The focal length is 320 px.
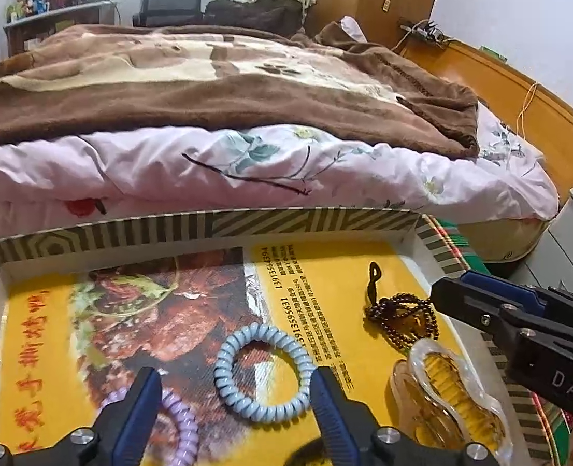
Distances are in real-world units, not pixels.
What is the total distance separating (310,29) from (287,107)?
1976 millimetres

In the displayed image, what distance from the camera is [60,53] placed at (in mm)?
633

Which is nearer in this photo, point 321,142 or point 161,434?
point 161,434

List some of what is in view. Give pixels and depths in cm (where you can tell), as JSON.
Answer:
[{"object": "yellow printed flyer", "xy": [45, 332], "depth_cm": 13.8}, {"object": "shallow box", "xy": [294, 225], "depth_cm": 22.4}, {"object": "brown blanket", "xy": [190, 78], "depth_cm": 66.4}, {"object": "blue coil hair tie", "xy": [265, 376]}, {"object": "bed", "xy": [190, 171], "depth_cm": 42.7}, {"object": "purple coil hair tie", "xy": [164, 440]}]

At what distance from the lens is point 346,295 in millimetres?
213

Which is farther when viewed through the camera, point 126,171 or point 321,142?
point 321,142

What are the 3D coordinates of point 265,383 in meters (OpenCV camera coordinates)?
(-0.010, 0.078, 0.152)

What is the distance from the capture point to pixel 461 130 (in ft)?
2.77

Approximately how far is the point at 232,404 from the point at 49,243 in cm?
14.7

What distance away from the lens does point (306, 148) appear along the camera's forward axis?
48.6 cm

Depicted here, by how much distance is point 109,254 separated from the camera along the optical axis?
0.18 m

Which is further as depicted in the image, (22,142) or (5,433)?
(22,142)

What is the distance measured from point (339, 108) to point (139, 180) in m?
0.53

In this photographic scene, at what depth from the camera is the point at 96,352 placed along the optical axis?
0.14 meters

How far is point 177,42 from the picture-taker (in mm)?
944

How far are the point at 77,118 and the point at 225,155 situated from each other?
0.26 m

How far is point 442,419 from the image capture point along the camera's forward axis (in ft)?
0.41

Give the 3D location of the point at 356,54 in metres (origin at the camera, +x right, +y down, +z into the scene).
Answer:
(0.369, -0.889, 1.379)
